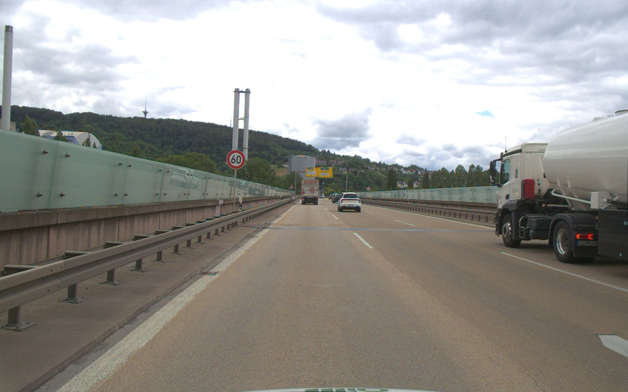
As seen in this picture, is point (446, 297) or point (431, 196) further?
point (431, 196)

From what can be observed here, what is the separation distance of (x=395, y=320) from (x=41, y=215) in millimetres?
5136

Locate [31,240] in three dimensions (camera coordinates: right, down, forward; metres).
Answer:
(-4.06, 0.65, 7.47)

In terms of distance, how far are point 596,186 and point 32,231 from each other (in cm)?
1130

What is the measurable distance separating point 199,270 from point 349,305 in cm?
395

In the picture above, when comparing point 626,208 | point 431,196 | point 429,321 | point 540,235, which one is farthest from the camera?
point 431,196

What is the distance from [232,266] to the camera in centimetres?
1125

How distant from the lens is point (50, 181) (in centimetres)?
787

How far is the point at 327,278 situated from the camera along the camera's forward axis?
9.80m

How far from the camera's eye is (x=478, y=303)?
7745mm

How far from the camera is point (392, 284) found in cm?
922

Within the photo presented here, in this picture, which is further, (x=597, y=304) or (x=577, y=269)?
(x=577, y=269)

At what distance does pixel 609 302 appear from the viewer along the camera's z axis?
7842 mm

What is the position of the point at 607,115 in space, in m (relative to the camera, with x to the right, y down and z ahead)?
(6.76, -1.74, 12.38)

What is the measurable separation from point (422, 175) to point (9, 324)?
45.6 m

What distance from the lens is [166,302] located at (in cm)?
747

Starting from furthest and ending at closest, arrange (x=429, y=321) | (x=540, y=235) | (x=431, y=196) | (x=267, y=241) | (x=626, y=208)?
(x=431, y=196) > (x=267, y=241) > (x=540, y=235) > (x=626, y=208) > (x=429, y=321)

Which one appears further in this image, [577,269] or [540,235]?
[540,235]

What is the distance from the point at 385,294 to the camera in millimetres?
8271

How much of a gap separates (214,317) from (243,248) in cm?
814

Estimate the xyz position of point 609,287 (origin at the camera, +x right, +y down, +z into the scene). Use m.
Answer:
(5.05, 1.57, 9.18)

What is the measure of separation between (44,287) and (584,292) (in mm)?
7867

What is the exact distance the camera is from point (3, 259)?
22.4 feet
